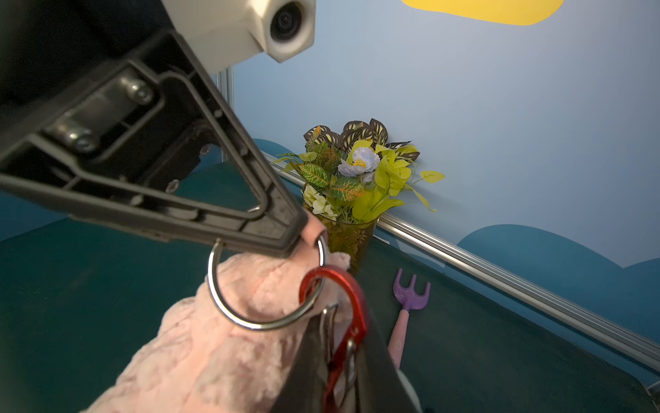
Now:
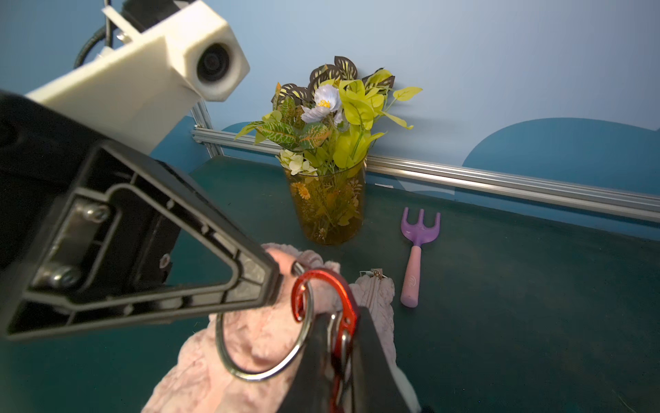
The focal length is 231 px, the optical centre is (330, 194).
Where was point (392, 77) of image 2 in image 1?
[417, 153]
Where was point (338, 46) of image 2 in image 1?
[376, 110]
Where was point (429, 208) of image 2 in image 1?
[421, 275]
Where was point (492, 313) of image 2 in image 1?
[465, 397]
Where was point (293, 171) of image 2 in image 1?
[315, 210]
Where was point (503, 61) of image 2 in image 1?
[512, 171]
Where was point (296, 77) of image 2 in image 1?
[330, 122]
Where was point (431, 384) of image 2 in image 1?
out of view
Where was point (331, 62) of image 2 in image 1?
[367, 122]
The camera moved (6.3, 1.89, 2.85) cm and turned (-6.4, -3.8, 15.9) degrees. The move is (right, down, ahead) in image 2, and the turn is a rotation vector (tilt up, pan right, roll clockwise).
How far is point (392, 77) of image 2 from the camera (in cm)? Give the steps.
In image 1: (417, 153)
Lens distortion: small, but non-square pixels can throw off triangulation
Depth ≈ 44.4 cm
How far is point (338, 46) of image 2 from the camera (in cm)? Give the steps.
In image 1: (376, 110)
Lens distortion: small, but non-square pixels can throw off triangulation
Depth ≈ 48.0 cm
